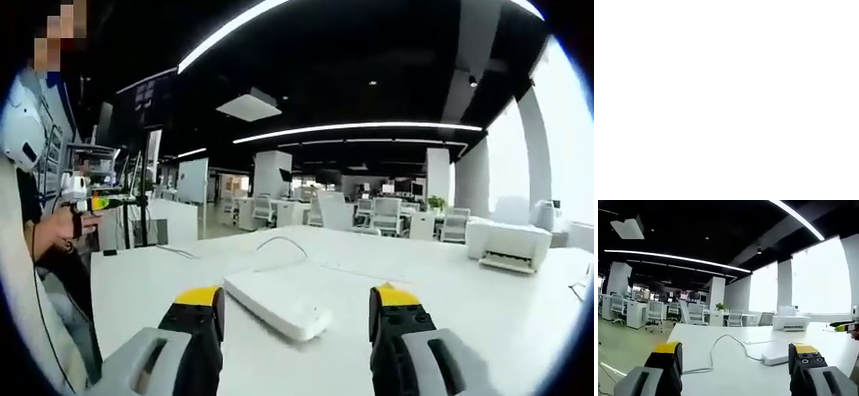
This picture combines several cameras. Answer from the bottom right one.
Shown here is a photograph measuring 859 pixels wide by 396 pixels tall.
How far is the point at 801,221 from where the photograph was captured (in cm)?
147.6

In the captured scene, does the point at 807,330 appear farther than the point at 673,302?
No

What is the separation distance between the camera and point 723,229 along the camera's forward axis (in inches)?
101.21

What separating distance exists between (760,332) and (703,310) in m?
2.391

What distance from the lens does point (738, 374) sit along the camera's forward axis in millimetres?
301

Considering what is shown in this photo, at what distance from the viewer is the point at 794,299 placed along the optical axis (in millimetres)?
2910

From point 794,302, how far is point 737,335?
2.708 metres

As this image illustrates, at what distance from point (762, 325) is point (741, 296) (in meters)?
2.958

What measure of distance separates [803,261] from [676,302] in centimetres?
540.0

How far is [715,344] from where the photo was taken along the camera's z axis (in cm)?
60.0

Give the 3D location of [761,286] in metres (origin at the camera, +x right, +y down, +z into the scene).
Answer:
(1.291, -0.454, 4.467)

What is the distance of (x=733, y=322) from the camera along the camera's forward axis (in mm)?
3483

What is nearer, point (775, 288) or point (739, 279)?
point (775, 288)

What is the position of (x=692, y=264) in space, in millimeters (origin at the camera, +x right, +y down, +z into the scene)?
(-1645, -1485, 4958)

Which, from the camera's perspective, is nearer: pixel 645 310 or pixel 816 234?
pixel 816 234

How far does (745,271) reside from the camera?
5.208 m

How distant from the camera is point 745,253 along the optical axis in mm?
3623

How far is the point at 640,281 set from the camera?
4.567 m

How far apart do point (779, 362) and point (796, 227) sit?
273.6cm

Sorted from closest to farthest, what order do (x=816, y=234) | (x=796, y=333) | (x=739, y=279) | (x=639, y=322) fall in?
(x=796, y=333), (x=816, y=234), (x=639, y=322), (x=739, y=279)

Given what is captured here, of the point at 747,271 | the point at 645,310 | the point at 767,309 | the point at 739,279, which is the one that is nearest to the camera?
the point at 645,310

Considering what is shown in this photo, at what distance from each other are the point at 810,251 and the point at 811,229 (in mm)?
1034

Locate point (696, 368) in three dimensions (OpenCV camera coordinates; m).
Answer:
(-0.104, 0.227, 0.313)
